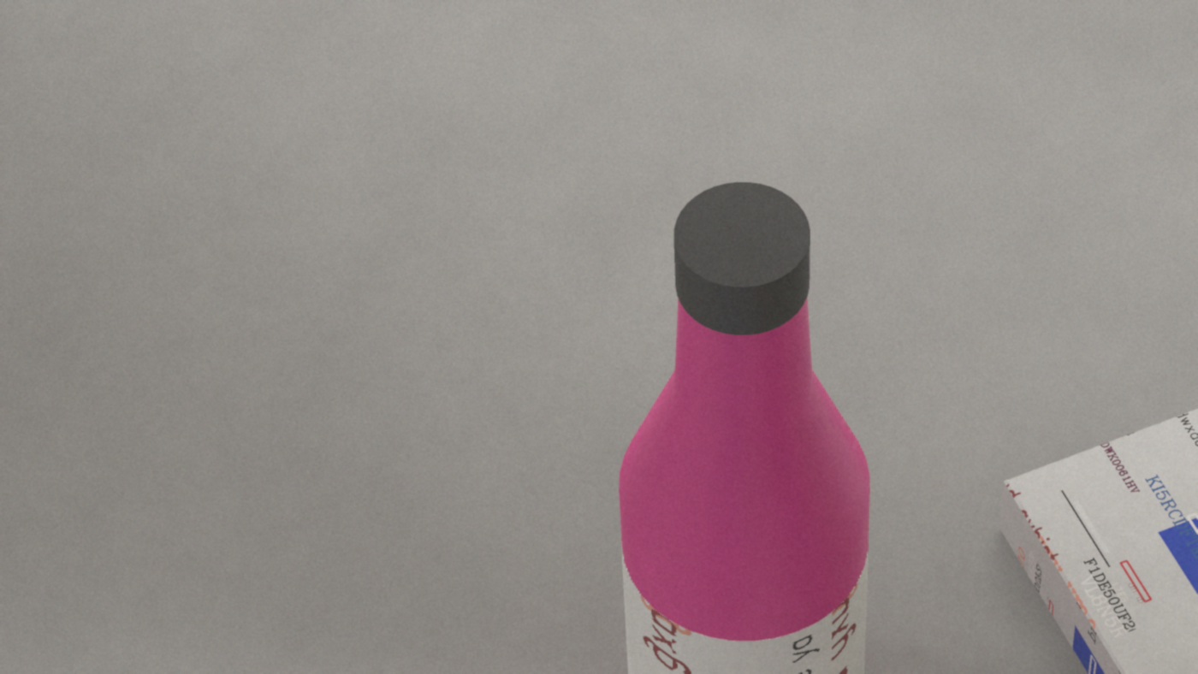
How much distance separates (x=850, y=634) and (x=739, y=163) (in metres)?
0.255

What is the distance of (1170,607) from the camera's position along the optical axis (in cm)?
102.4

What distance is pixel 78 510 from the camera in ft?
3.562

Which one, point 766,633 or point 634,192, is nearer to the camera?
point 766,633

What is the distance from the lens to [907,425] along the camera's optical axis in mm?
1094

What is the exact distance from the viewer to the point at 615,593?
1062mm

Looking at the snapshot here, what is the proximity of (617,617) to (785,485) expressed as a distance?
0.184 metres

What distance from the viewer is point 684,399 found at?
87.5cm

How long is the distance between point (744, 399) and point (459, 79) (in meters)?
0.342

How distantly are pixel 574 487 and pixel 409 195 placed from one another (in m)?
0.121

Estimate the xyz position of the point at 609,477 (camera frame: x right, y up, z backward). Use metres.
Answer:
(0.003, -0.040, -1.086)

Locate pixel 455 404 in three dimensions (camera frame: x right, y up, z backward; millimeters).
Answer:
(-41, -20, -1104)

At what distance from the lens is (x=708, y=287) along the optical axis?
0.834 m

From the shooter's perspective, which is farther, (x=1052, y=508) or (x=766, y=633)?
(x=1052, y=508)

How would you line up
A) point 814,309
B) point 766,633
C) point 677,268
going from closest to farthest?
point 677,268 → point 766,633 → point 814,309

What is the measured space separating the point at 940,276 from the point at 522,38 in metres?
0.159

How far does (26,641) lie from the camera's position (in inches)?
41.67

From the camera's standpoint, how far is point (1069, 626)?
1.040 metres

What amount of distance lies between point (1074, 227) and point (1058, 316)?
0.034 m

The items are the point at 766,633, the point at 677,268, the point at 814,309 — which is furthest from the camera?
the point at 814,309

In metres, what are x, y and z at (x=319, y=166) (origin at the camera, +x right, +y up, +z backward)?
(-0.085, 0.052, -1.162)

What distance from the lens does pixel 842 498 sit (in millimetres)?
896

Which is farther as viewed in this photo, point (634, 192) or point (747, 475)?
point (634, 192)
